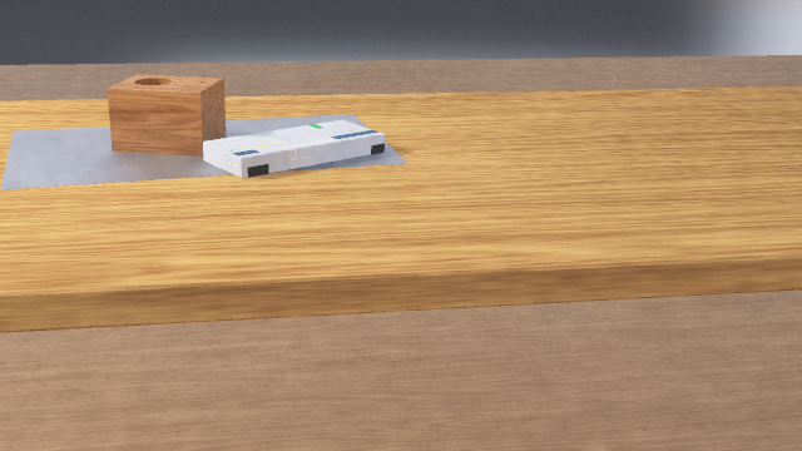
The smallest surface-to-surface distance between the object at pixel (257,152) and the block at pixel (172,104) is 1.7 cm.
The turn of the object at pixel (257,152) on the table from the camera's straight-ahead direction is 52°.
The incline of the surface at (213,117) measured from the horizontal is 90°.
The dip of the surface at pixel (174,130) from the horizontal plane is 90°.
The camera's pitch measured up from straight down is 71°.
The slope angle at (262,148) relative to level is 2°.
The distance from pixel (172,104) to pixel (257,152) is 11.3 cm.
